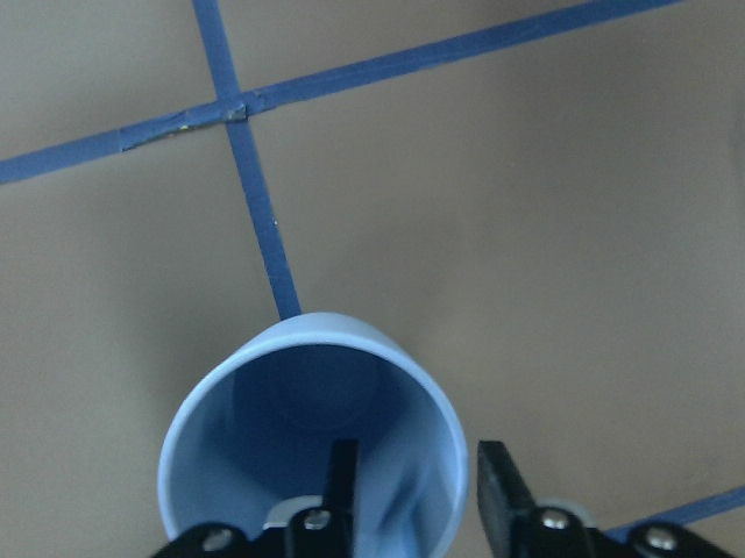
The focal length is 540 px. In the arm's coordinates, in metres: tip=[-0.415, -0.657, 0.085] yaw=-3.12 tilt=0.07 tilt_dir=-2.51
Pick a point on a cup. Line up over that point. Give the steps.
Cup: pixel (305, 446)
Going straight down, the gripper lands at: (413, 461)
Gap right in the picture ≈ -0.038 m
Gap up in the picture ≈ -0.016 m, ignoring height (the point only appears above the landing spot because of the viewpoint)
Picture right, in the arm's axes = (cos(yaw), sin(yaw)) = (cos(-3.12), sin(-3.12)) = (-1.000, -0.022)
Picture up, in the arm's axes = (-sin(yaw), cos(yaw)) = (0.022, -1.000)
Move = gap right · picture right + gap up · picture up = -0.038 · (-1.000, -0.022) + (-0.016) · (0.022, -1.000) = (0.038, 0.017) m
Target = tip + move = (-0.415, -0.657) + (0.038, 0.017) = (-0.377, -0.640) m
Length of the move = √(0.038² + 0.017²) = 0.042 m
Already lined up (within 0.02 m)? 0.042 ≥ 0.02, so no
